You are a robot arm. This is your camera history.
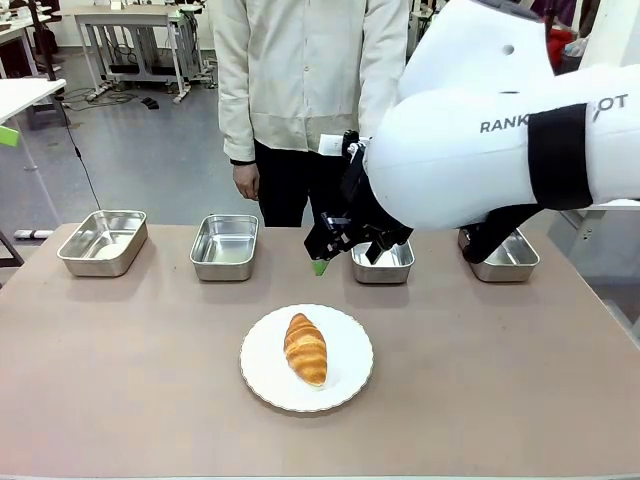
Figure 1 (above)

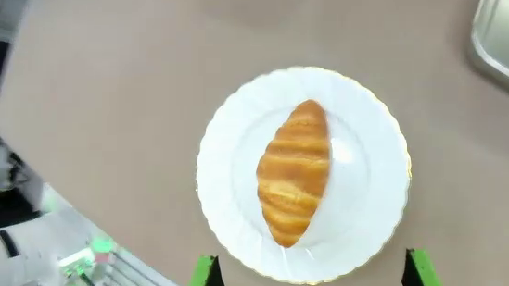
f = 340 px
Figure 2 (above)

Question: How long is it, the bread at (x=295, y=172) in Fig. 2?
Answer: 12.5 centimeters

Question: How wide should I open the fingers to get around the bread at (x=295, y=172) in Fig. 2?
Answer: 6.7 centimeters

